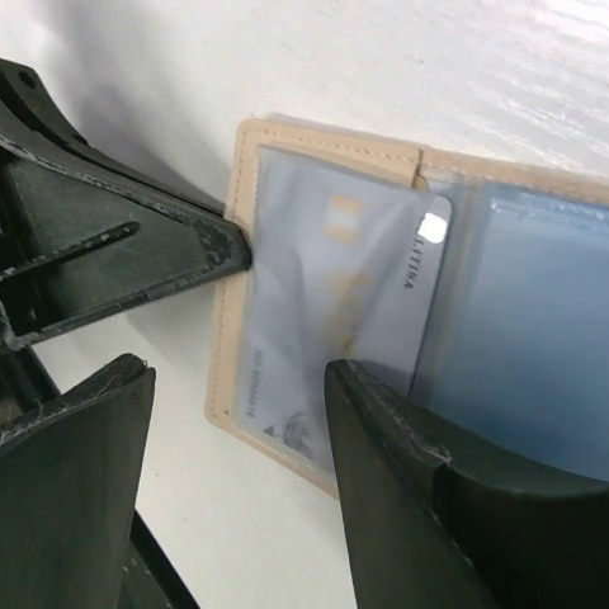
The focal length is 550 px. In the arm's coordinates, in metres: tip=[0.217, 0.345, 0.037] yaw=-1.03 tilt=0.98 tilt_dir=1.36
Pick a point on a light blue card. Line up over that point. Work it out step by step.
Light blue card: pixel (335, 286)
Spot straight below the gripper: (309, 344)
Offset right in the picture ~ 0.009 m
Offset up in the picture ~ 0.020 m
Picture right, in the arm's axes = (cos(yaw), sin(yaw)) = (cos(-1.03), sin(-1.03)) = (0.515, -0.857)
Picture up, in the arm's axes = (-sin(yaw), cos(yaw)) = (0.857, 0.515)
Move = offset right * picture right + offset up * picture up = 0.009 * (0.515, -0.857) + 0.020 * (0.857, 0.515) = (0.022, 0.003) m
New position = tip + move = (0.217, 0.345) + (0.022, 0.003) = (0.239, 0.348) m
Length of the move = sqrt(0.022**2 + 0.003**2) = 0.022 m
Lined up to begin with (within 0.02 m)? 0.022 >= 0.02, so no
